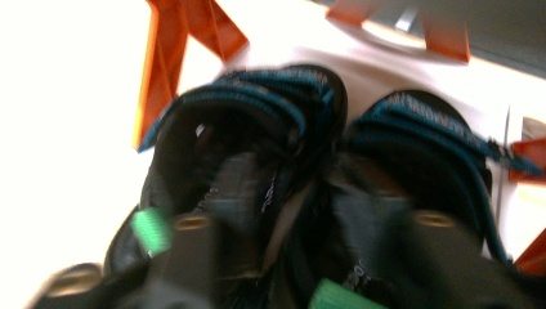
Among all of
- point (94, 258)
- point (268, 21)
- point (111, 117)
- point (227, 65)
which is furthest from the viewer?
point (268, 21)

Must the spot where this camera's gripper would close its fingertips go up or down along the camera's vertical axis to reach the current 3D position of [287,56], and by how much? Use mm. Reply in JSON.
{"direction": "up", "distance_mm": 99}

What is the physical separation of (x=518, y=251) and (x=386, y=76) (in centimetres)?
15.9

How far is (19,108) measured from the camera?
22.9 cm

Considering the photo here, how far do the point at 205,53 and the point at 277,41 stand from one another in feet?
0.235

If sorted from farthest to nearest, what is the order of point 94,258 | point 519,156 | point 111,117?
point 111,117, point 519,156, point 94,258

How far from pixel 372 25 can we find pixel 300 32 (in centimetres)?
7.6

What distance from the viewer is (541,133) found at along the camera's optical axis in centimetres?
22.6

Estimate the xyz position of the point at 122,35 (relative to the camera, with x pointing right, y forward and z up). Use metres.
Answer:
(-0.155, 0.289, 0.123)

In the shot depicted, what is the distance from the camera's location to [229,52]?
24.6 cm

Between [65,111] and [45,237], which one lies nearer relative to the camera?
[45,237]

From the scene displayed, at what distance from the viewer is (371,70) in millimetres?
254

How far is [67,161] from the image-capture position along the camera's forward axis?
20.1 cm

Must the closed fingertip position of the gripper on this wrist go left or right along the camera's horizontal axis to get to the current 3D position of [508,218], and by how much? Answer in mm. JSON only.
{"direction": "right", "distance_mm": 148}

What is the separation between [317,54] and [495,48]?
157 mm

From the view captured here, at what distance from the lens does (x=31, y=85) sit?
9.61 inches

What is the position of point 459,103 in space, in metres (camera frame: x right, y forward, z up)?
(0.159, 0.237, 0.043)

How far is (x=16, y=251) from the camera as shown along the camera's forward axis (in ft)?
0.543

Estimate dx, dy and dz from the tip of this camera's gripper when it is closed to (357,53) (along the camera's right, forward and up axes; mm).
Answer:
(72, 153, 103)

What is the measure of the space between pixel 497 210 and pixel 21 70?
40.2cm

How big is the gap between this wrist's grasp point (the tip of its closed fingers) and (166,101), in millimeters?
126

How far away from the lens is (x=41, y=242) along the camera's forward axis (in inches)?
6.64

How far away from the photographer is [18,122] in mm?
221

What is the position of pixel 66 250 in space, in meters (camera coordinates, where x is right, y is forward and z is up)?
(-0.124, 0.166, -0.058)

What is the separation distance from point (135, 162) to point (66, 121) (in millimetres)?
82

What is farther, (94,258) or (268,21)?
(268,21)

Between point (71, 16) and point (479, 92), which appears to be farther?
point (71, 16)
